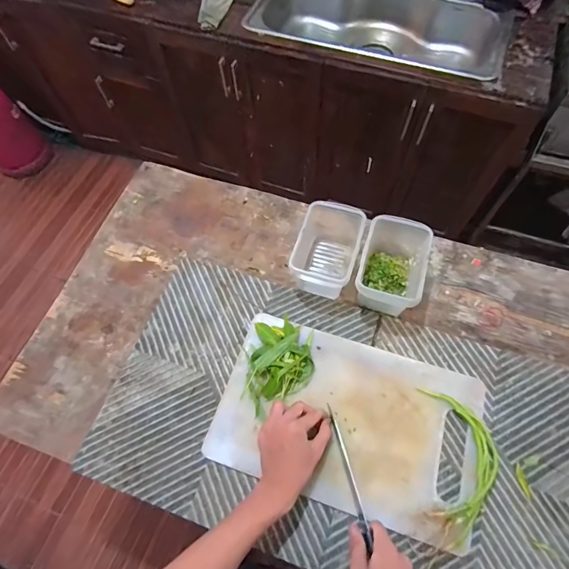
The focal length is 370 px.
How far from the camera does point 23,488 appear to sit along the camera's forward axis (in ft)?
4.50

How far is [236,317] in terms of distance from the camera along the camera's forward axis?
67.1 cm

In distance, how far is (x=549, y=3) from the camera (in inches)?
45.09

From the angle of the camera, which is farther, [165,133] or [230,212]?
[165,133]

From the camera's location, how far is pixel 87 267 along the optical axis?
735 mm

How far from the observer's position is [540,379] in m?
0.60

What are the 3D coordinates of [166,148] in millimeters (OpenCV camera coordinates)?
(-642, -739, 2008)

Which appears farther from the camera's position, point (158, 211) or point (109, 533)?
point (109, 533)

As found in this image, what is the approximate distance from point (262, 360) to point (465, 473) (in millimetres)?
345

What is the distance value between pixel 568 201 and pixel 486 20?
0.90 meters

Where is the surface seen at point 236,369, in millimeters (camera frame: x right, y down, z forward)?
(-80, 143, 618)

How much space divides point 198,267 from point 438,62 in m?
1.29

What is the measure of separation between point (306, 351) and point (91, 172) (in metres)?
2.02

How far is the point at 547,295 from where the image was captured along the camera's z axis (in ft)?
2.20

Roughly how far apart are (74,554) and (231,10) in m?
1.98

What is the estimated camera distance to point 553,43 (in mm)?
1121

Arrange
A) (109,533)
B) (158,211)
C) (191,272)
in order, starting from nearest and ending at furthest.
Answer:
(191,272)
(158,211)
(109,533)

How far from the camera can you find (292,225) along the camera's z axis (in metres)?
0.77

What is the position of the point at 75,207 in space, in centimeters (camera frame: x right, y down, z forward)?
(-116.4, -42.8, 205.3)

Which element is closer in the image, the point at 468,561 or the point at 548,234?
the point at 468,561

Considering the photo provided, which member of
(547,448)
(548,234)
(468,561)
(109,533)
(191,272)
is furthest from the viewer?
(548,234)

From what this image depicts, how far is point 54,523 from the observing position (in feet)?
4.41

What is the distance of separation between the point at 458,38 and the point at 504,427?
1.40 m
